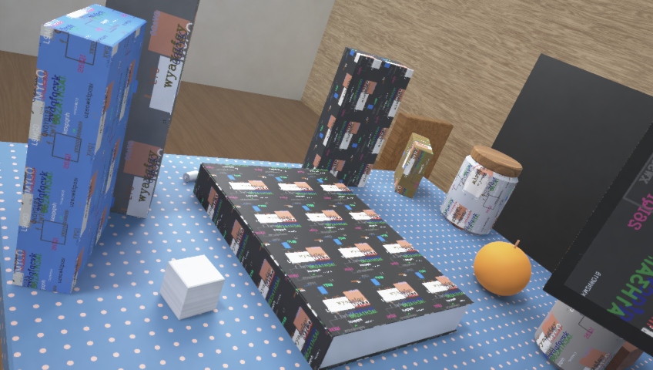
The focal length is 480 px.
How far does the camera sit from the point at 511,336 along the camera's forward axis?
47.5cm

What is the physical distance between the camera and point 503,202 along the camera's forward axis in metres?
0.659

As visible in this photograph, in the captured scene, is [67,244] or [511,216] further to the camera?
[511,216]

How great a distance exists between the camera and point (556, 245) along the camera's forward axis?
0.839 meters

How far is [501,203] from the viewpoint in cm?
65.7

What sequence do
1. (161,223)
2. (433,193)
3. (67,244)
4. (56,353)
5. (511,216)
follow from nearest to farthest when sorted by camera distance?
(56,353), (67,244), (161,223), (433,193), (511,216)

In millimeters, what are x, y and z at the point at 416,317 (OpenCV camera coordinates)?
(72, 106, 384)

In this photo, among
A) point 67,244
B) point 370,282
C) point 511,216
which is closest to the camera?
point 67,244

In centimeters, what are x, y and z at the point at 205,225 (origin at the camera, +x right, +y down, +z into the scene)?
(-11.6, 3.9, 46.0)

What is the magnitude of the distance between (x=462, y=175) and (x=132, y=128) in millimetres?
445

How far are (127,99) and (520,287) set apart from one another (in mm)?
431

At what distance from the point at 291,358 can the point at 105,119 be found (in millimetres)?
206

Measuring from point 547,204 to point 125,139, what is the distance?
0.729m

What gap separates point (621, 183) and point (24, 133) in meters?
2.648

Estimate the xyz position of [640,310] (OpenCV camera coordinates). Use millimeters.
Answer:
(196, 78, 298)

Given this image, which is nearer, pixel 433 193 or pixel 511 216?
pixel 433 193

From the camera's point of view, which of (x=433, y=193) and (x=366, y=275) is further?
(x=433, y=193)

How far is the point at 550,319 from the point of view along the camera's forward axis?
46.1 centimetres

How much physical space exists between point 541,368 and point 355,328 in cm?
21.7

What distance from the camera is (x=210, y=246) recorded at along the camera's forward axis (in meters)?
0.432

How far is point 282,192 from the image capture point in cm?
49.9

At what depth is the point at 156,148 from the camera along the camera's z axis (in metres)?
0.406

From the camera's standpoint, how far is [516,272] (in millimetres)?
510
